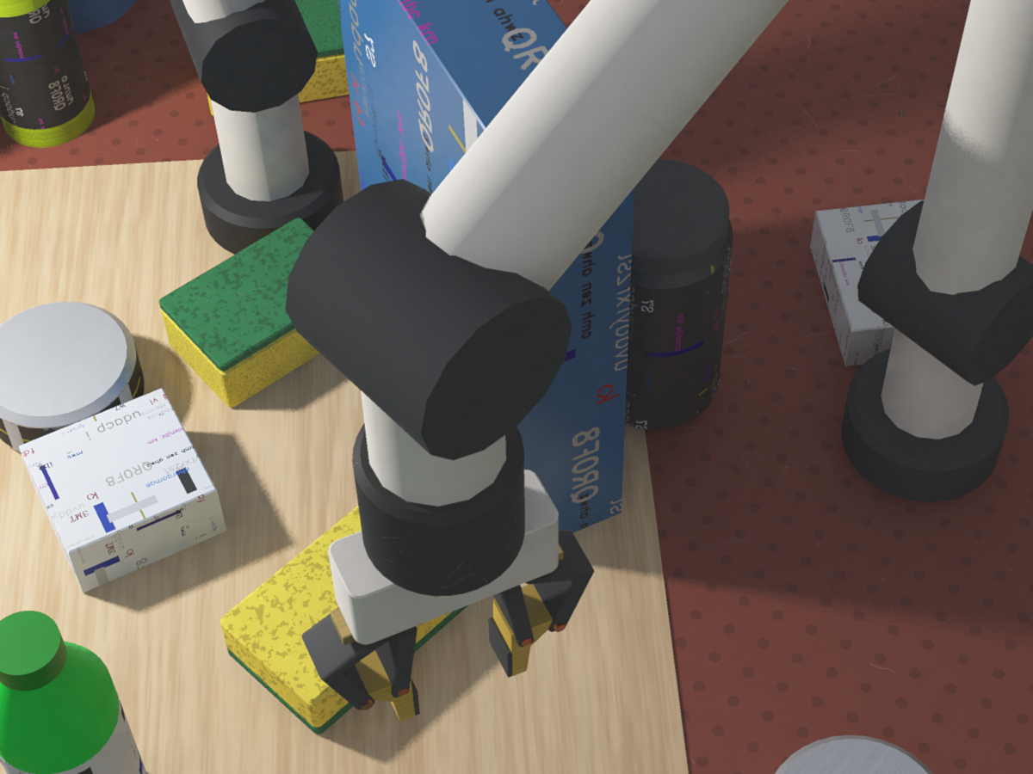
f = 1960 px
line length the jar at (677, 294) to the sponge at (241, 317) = 243 millimetres
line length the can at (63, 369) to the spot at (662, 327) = 315 millimetres
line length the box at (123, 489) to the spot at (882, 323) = 403 millimetres
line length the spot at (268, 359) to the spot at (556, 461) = 189 millimetres
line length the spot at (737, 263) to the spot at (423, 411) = 544 millimetres
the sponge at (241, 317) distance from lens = 1039 millimetres
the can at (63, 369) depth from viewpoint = 1024 millimetres
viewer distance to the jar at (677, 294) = 944 millimetres
